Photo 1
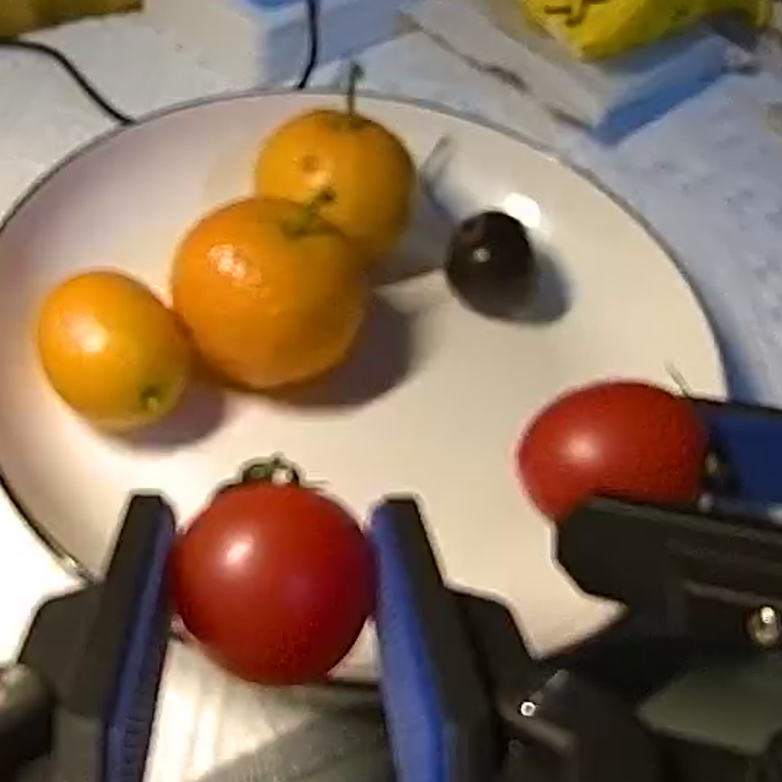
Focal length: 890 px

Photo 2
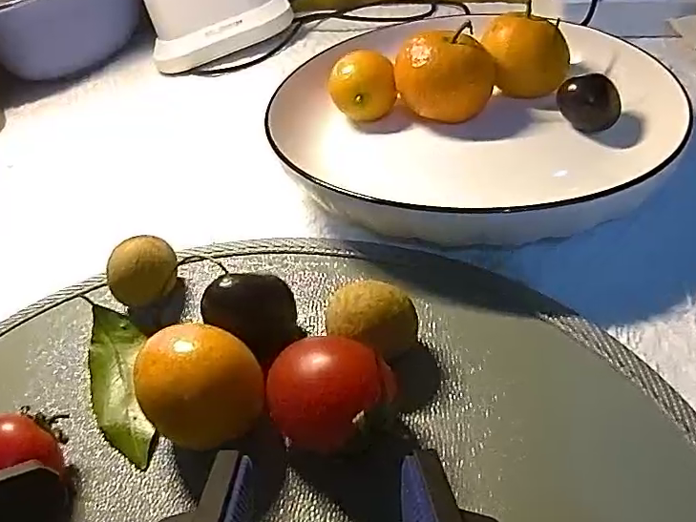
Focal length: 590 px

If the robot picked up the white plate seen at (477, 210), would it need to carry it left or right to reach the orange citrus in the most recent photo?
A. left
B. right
A.
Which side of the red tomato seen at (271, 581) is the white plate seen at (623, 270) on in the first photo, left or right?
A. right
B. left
A.
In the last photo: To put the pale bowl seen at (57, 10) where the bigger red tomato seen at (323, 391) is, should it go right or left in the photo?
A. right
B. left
A.
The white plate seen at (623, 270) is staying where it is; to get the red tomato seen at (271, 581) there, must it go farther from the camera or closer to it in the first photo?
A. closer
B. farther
B.
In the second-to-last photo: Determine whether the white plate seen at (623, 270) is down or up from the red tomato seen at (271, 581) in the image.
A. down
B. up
B.
